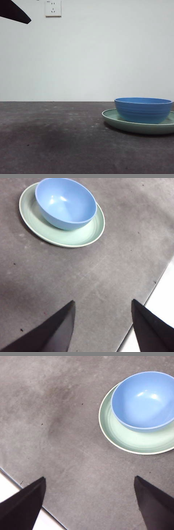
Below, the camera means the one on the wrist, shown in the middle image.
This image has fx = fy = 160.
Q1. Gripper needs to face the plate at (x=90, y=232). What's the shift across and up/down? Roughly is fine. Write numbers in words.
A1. Three centimetres left; zero centimetres up

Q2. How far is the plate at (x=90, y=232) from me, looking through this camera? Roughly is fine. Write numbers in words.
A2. Forty-two centimetres

